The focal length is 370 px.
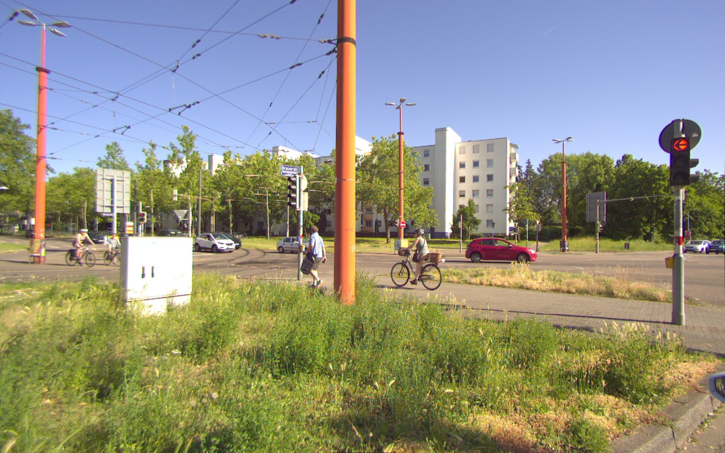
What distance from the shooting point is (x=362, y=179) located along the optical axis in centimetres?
5455

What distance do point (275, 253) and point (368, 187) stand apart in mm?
26644

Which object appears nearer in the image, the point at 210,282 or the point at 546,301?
the point at 546,301

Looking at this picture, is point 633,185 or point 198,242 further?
point 633,185

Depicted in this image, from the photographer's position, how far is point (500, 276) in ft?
38.4

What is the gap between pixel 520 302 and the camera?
818 cm

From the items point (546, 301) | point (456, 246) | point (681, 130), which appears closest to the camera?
point (681, 130)

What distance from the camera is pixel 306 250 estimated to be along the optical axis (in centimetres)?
1048

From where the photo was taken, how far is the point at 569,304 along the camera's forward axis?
311 inches

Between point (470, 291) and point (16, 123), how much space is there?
7388cm

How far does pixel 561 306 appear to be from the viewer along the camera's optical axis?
780cm

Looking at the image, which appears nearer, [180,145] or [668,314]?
[668,314]

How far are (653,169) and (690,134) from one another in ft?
203

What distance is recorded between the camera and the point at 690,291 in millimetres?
9988

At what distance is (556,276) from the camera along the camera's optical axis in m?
11.5

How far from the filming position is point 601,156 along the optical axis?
75.5 meters

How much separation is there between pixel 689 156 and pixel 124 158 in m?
65.9

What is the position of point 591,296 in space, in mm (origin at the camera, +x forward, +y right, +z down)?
(9248, 5629, 1602)

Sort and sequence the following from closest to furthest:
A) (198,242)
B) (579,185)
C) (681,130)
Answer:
1. (681,130)
2. (198,242)
3. (579,185)

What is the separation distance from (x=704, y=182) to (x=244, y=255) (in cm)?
8805

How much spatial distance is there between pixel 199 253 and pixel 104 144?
39.5m

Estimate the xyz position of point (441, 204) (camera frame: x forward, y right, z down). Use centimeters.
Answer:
(7059, 1453, -453)

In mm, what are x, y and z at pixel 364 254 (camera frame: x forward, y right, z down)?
(28034, -65, 1816)
